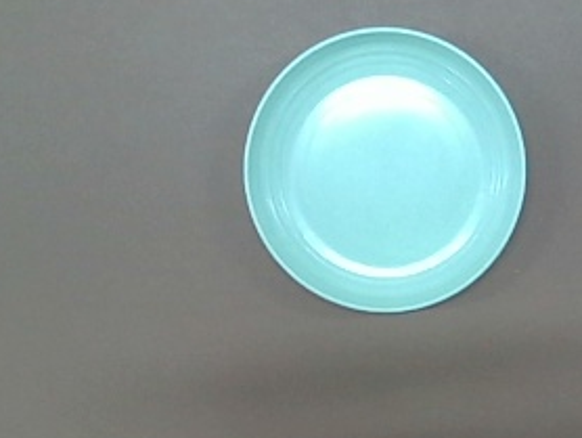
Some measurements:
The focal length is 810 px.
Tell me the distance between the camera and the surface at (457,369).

around 600 millimeters

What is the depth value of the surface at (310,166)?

around 594 millimeters

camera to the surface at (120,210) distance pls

around 626 millimeters

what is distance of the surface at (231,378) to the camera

around 625 millimeters

